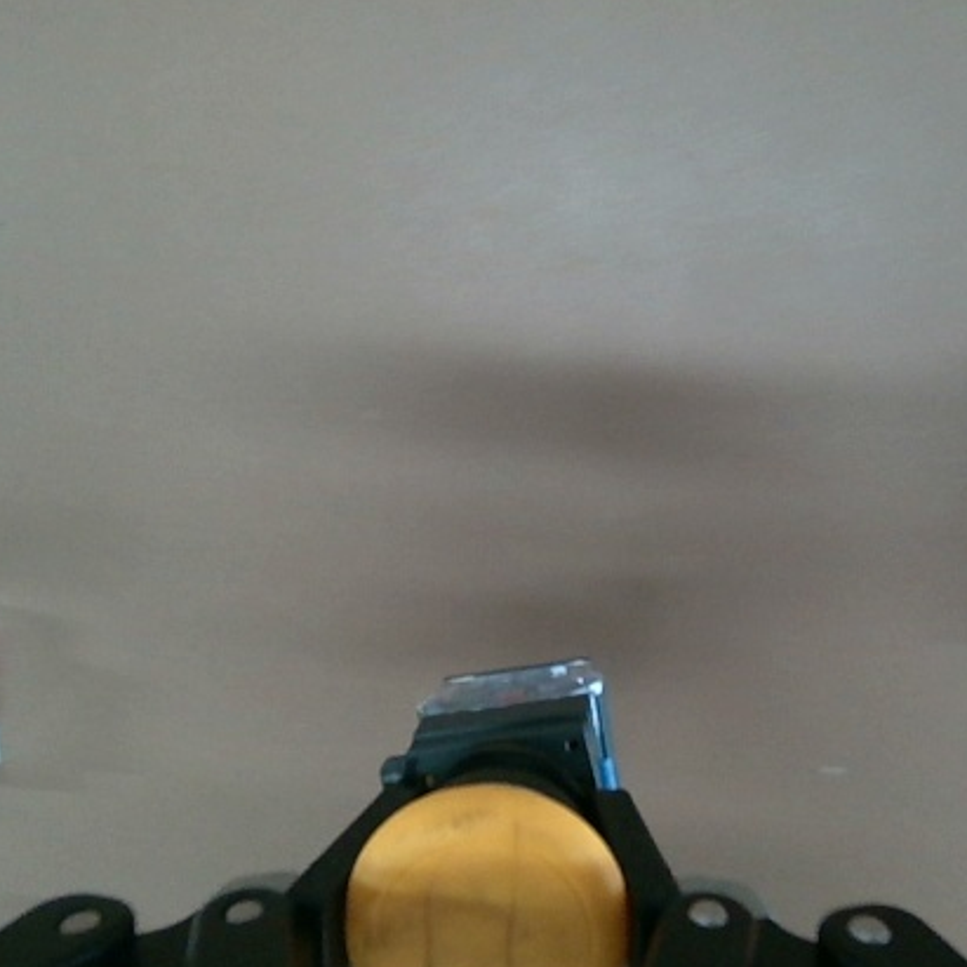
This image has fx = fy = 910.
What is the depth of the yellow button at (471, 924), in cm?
12.3
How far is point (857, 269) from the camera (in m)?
0.319
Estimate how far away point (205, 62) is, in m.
0.315
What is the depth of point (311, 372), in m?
0.338
